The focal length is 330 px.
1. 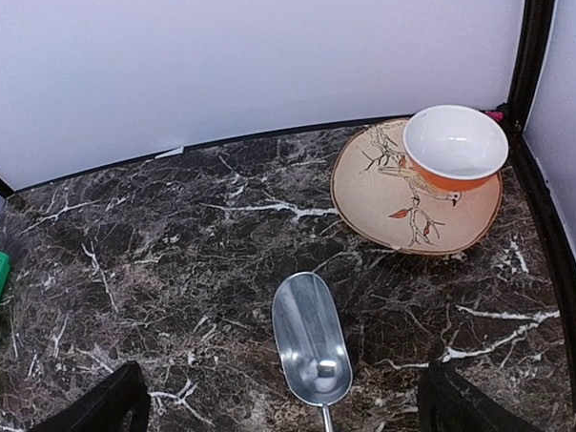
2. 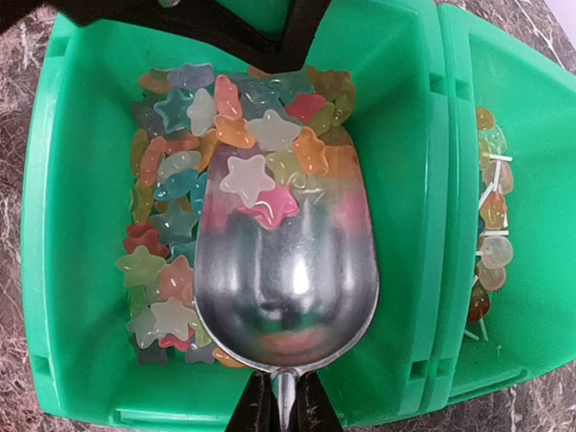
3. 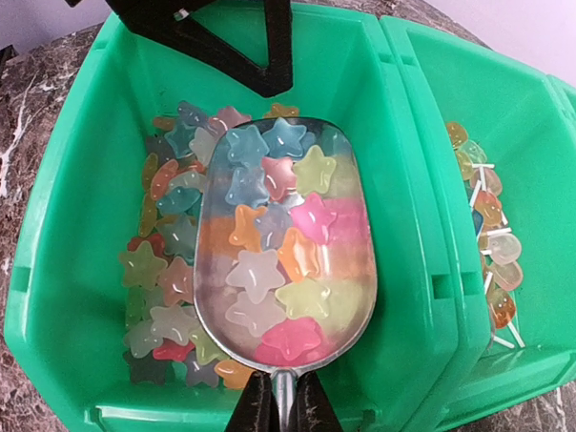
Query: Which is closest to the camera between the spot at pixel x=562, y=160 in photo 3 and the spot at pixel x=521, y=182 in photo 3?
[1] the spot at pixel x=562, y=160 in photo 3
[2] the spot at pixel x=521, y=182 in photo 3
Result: 1
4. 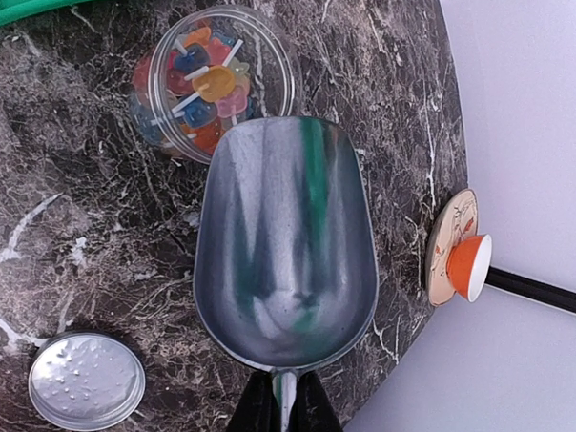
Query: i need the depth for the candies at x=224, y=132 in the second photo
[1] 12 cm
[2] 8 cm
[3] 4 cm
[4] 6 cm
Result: 1
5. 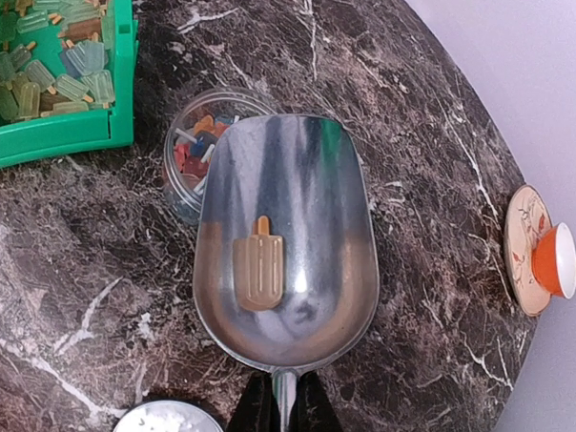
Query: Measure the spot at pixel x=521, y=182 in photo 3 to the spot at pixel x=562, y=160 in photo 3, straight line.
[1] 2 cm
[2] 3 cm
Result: 2
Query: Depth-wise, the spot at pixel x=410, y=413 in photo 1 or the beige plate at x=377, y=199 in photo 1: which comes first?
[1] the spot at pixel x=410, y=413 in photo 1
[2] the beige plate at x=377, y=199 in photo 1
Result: 1
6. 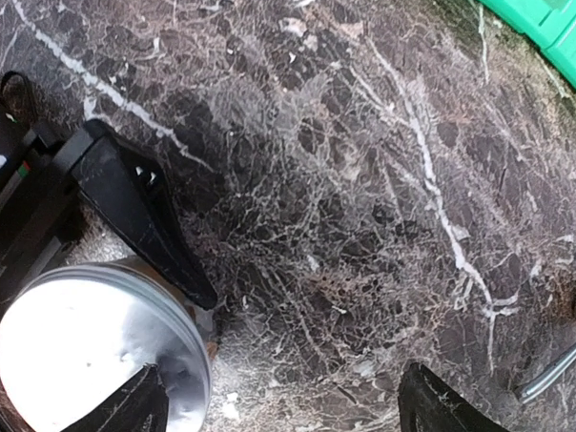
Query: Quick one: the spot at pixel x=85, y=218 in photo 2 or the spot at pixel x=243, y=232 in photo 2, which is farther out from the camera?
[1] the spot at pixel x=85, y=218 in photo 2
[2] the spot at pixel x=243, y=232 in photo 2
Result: 2
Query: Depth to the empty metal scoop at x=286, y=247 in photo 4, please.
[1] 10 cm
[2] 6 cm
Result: 1
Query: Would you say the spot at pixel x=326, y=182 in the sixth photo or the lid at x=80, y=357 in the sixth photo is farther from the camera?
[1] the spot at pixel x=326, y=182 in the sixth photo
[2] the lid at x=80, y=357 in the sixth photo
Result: 1
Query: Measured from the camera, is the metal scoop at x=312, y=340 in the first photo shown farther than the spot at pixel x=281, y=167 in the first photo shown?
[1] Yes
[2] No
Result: 2
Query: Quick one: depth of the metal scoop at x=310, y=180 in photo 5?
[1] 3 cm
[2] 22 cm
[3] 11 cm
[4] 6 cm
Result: 3
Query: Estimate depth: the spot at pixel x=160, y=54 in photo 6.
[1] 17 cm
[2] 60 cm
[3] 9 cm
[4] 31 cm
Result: 1
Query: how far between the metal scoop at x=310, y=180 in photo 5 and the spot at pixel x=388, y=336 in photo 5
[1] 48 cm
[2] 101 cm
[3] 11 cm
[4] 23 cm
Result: 4
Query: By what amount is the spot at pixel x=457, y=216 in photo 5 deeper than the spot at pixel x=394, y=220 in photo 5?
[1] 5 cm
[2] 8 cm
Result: 1
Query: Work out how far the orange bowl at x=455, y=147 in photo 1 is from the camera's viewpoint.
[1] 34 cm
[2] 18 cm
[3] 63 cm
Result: 1
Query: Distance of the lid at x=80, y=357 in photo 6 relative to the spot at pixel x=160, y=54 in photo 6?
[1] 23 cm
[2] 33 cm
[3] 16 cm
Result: 3
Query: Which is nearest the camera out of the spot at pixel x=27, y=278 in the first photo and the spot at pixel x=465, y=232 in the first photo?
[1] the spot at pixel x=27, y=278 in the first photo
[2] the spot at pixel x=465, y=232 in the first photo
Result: 2
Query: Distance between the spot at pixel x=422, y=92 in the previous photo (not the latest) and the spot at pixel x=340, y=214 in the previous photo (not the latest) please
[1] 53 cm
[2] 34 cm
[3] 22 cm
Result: 2
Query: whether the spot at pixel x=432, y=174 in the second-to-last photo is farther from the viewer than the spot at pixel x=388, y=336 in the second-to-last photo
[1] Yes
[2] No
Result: 1
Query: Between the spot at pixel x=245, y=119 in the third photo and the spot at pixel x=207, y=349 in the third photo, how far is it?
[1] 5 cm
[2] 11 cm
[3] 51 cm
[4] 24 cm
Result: 2
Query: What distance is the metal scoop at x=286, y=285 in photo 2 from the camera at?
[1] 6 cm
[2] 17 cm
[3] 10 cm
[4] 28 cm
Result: 3
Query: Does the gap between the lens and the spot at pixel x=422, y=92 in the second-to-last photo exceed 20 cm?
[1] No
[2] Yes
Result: 2
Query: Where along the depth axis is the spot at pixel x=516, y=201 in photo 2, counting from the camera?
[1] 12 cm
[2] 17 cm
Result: 2
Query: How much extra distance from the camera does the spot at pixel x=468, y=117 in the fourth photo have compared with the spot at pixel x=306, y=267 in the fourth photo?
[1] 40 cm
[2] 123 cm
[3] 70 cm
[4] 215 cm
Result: 1
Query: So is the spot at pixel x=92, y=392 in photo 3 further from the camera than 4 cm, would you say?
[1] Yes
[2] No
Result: 1
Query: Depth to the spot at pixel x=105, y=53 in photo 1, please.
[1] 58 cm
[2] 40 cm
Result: 2
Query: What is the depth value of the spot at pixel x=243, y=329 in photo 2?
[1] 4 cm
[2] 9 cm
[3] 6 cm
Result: 2
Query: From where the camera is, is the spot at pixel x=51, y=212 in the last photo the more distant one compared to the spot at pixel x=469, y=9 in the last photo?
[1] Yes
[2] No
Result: 2
